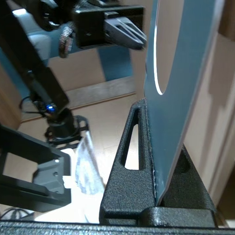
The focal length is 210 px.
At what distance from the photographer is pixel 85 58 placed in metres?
2.061

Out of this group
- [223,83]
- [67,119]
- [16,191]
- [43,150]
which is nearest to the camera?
[16,191]

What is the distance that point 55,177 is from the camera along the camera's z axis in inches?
12.79

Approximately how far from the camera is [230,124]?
435mm

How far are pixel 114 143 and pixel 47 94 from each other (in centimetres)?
81.8

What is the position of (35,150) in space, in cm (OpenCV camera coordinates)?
(-12.6, 5.1, 32.7)

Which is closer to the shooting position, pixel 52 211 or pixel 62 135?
pixel 52 211

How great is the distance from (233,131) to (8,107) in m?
1.308

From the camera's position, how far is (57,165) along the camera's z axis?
1.112ft

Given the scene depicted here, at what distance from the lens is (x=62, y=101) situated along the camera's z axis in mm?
586

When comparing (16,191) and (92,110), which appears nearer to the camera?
(16,191)

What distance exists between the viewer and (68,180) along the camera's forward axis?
1.088ft

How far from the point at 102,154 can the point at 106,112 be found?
13.62 inches

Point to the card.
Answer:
(175, 81)

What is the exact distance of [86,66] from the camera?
1.952 m

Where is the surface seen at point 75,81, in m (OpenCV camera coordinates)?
(-0.363, -0.308, 1.821)

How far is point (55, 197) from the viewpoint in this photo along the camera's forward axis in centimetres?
30.1

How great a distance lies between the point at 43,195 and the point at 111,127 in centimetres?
111.7
